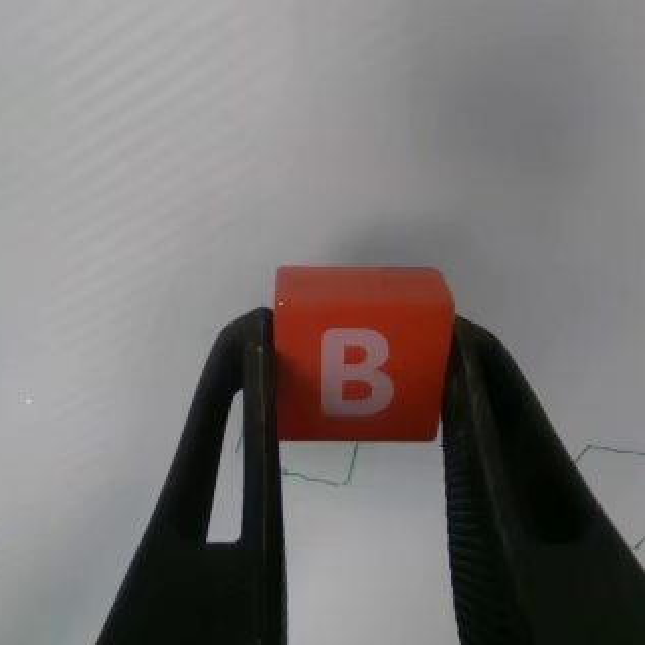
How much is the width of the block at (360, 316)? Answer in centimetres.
2.9 cm.
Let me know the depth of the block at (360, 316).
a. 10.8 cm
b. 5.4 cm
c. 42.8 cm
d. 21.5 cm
a
